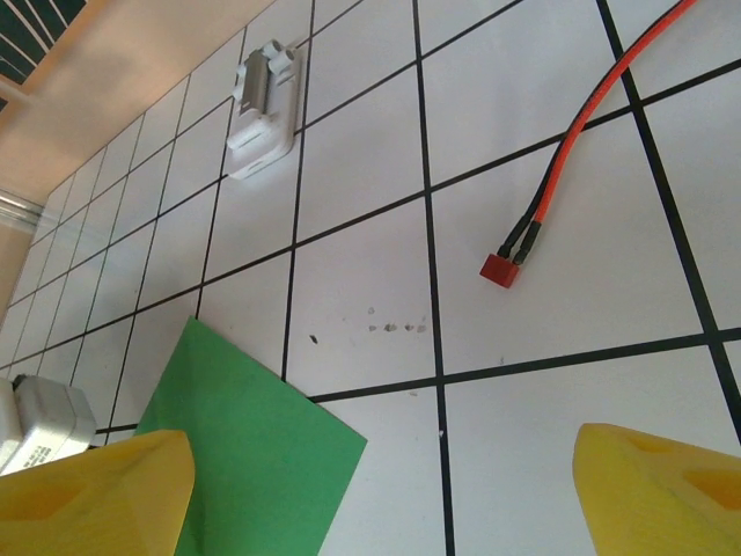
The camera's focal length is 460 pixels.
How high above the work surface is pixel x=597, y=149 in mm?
0mm.
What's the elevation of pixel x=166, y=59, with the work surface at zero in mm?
26mm.
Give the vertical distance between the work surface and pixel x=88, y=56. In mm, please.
82mm.
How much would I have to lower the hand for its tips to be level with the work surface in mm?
98mm.
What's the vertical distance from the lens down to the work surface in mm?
178mm.
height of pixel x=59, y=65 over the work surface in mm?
96mm.
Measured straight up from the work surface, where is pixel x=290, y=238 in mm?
0mm.
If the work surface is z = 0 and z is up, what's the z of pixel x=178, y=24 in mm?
43mm.
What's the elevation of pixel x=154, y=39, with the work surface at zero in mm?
48mm.
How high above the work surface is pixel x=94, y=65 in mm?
72mm.
